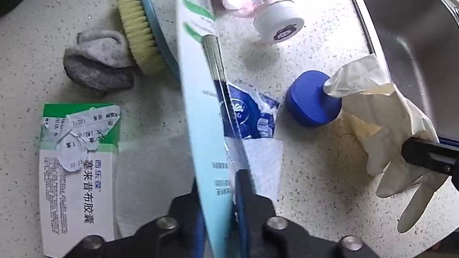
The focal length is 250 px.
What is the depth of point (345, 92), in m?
0.166
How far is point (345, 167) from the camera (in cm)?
18.6
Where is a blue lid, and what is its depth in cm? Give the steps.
Pixel: (308, 102)
Edges: (299, 75), (324, 124)
Size in the image = √((324 - 299)² + (124 - 75)²) = 55 px
Real size ≈ 4.2 cm
Depth = focal length · real size / size in the image = 250 · 4.2 / 55 = 19.1 cm
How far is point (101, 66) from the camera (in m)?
0.154
